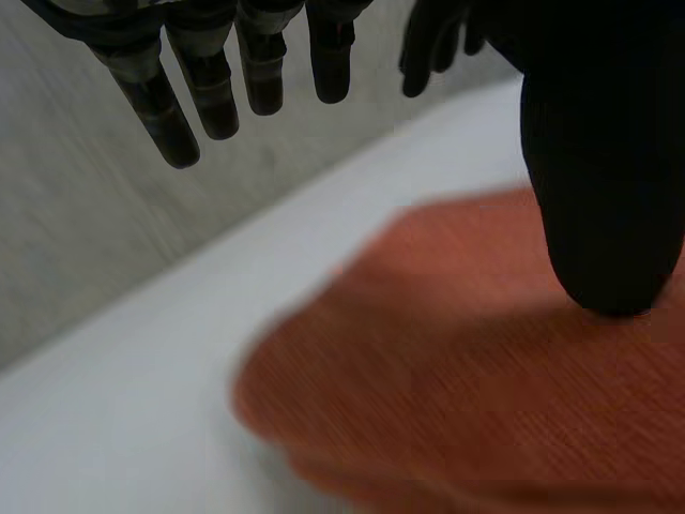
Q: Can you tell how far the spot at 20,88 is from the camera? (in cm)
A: 50.2 centimeters.
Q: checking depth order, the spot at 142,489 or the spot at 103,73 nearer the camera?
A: The spot at 142,489.
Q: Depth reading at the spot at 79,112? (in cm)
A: 53.7 centimeters.
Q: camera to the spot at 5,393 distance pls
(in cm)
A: 44.9 centimeters.
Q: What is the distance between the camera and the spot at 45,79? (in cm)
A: 51.4 centimeters.
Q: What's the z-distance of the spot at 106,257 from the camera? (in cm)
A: 57.4 centimeters.
